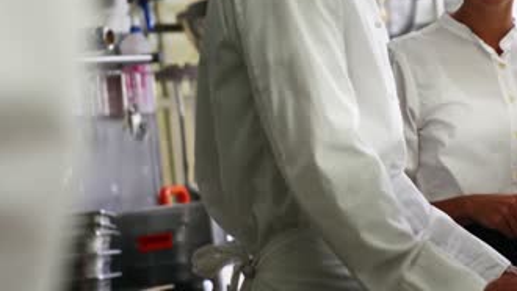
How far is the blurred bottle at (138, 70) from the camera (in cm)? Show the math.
Edge pixels: (133, 25), (142, 113)
Physical span ~ 34.9 cm
Span in the image = sqrt((142 - 133)**2 + (113 - 25)**2) = 88 px
Focal length ~ 1350 px
Distance = focal length * physical span / span in the image = 1350 * 34.9 / 88 = 535.4 cm
